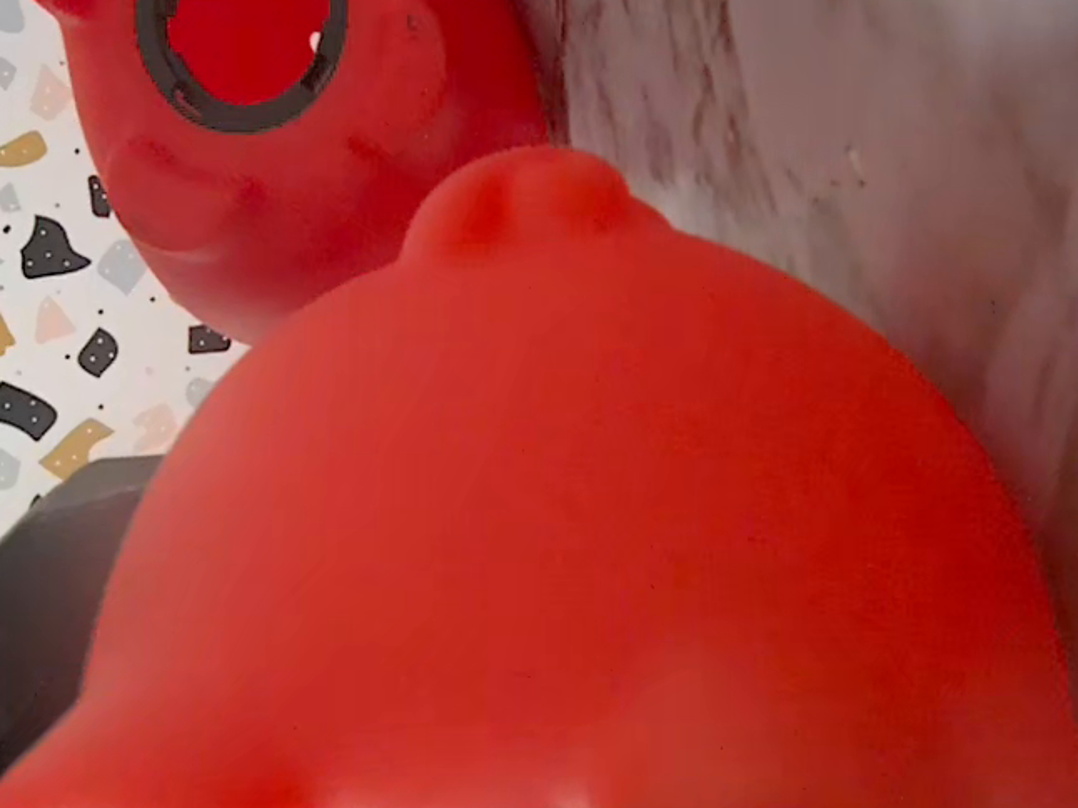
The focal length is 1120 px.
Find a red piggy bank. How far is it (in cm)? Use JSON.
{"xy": [579, 615], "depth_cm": 8.4}
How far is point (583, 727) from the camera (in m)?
0.08
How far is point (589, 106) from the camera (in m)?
0.23
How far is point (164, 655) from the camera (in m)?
0.09
